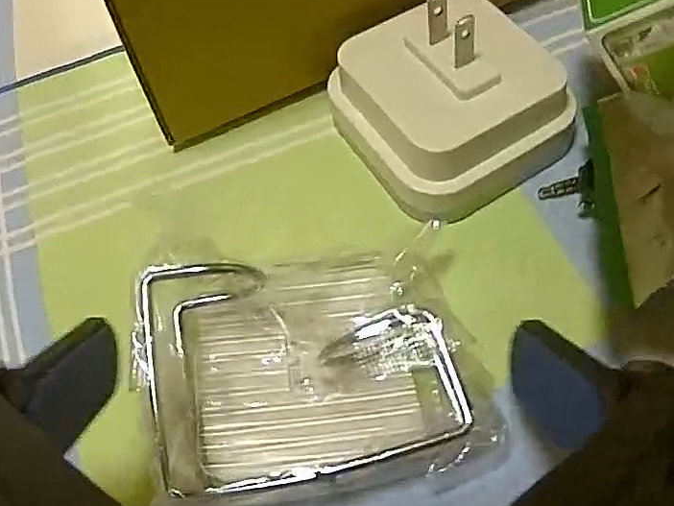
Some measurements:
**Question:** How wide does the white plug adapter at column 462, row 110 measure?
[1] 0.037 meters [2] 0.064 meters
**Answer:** [2] 0.064 meters

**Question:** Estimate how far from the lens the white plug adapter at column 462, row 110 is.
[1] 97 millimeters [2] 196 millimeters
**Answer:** [2] 196 millimeters

